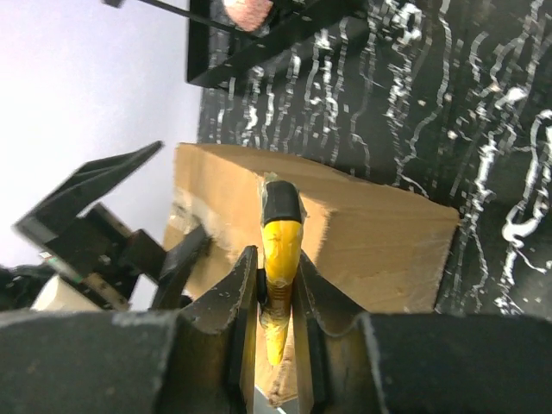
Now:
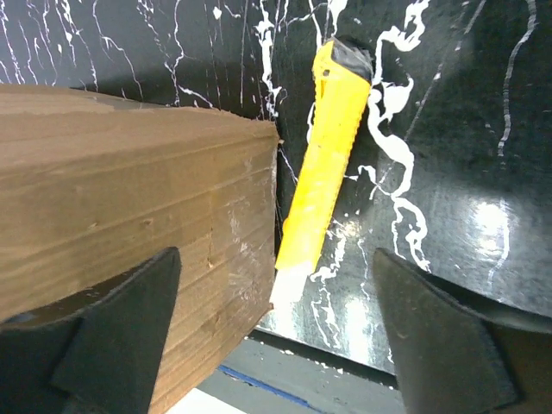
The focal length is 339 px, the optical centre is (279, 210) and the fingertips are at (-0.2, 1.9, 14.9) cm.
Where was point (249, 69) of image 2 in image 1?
[466, 173]
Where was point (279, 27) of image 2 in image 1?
[502, 152]
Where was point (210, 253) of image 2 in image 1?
[400, 284]
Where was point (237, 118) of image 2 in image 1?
[435, 204]
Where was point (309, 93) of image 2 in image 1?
[515, 199]
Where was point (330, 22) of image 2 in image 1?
[547, 155]
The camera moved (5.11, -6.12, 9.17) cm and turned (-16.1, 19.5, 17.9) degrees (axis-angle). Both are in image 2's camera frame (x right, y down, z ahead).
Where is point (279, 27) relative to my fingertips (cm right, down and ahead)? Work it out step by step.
Match in image 1: (502, 152)
Lens distortion: small
With the camera's turn undone = (502, 152) rotated by (16.1, -19.5, -17.9) degrees = (338, 14)
Parallax in x = 338 - 279 = 59 px
Pixels from centre = 338 - 279 = 59 px
Depth = (focal length * move right - pixels from centre * move ahead) / parallax = (339 * 5.11 - 59 * 9.17) / 59 = (1732.29 - 541.03) / 59 = 1191.26 / 59 = 20.2 cm
Right of the camera = (x - centre x) * depth / focal length = (279 - 279) * 20.2 / 339 = 0.0 cm
Down from the camera = (y - centre y) * depth / focal length = (27 - 210) * 20.2 / 339 = -10.9 cm
Offset = (right, down, depth) - fingertips = (0.0, -10.9, 20.2) - (-0.2, 1.9, 14.9) = (0.2, -12.8, 5.3) cm
Between the fingers? no
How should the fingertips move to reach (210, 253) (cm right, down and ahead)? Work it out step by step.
Match in image 1: (400, 284)
Lens distortion: small
With the camera's turn undone = (400, 284) rotated by (16.1, -19.5, -17.9) degrees = (281, 166)
Parallax in y = 166 - 253 = -87 px
Pixels from centre = 166 - 210 = -44 px
Depth = (focal length * move down - pixels from centre * move ahead) / parallax = (339 * (-6.12) - (-44) * 9.17) / (-87) = (-2074.68 - (-403.48)) / (-87) = -1671.2 / (-87) = 19.2 cm
Right of the camera = (x - centre x) * depth / focal length = (210 - 279) * 19.2 / 339 = -3.9 cm
Down from the camera = (y - centre y) * depth / focal length = (253 - 210) * 19.2 / 339 = 2.4 cm
Offset = (right, down, depth) - fingertips = (-3.9, 2.4, 19.2) - (-0.2, 1.9, 14.9) = (-3.7, 0.5, 4.3) cm
Between the fingers? no
